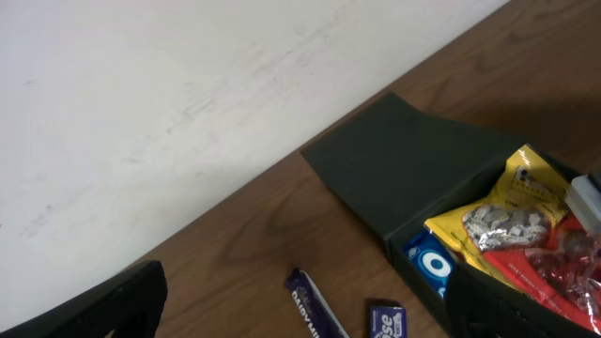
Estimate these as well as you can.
sensor-to-small bar at [385, 322] distance ... 0.328m
the longer bar at [310, 310] observed depth ... 0.354m
camera-nearest of the surface at [482, 35] and the surface at [509, 146] ... the surface at [509, 146]
spatial distance the small bar at [385, 322] to the longer bar at [310, 310] ... 0.085m
the surface at [145, 54] range from camera ... 0.365m
distance camera to the surface at [171, 152] ... 0.456m
spatial distance the surface at [171, 152] to the surface at [368, 314] ... 0.352m
the surface at [333, 246] minus the surface at [124, 37] depth ... 0.075m
